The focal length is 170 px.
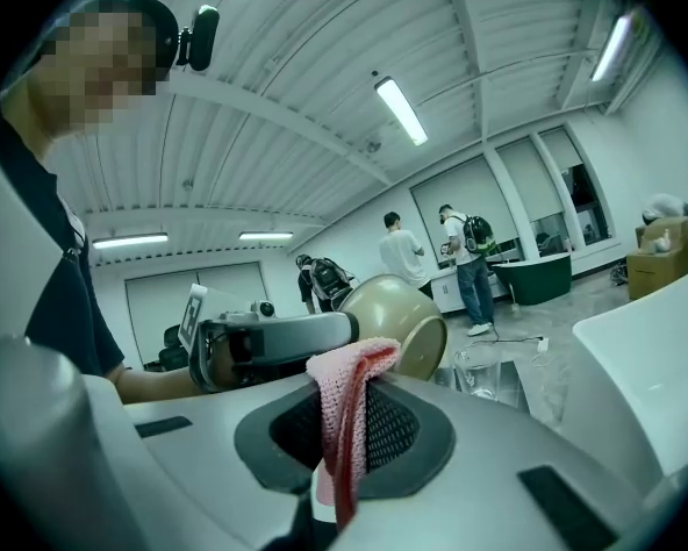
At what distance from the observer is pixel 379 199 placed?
3636 mm

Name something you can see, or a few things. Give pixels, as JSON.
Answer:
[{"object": "bowl", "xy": [402, 317]}, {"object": "cloth", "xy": [344, 409]}]

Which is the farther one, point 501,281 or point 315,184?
point 315,184

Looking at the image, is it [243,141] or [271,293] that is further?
[271,293]

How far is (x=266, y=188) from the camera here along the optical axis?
8.464ft

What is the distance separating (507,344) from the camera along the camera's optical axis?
4.208 ft

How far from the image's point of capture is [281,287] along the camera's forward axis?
491.0 centimetres

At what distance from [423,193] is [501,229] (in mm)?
1617

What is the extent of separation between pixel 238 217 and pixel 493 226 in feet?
14.794

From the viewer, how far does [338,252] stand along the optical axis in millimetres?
4441

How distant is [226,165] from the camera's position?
70.72 inches

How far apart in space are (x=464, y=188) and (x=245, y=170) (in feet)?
11.866

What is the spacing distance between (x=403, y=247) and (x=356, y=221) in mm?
2280

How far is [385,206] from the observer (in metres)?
3.588

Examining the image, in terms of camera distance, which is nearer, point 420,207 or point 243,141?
point 243,141

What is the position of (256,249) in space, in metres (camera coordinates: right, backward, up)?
(-2.467, -4.640, 0.744)

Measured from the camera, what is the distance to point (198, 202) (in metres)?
2.159

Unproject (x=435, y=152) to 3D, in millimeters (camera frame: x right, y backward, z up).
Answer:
(1633, -2597, 2242)
